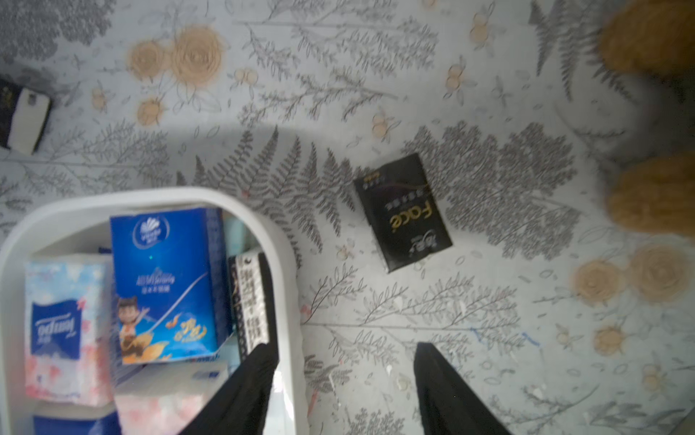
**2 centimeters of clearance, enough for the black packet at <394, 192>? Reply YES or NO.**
NO

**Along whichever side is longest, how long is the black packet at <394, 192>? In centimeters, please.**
I make the black packet at <394, 192> about 6.1 centimeters.

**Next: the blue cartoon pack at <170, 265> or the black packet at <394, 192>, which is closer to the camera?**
The blue cartoon pack.

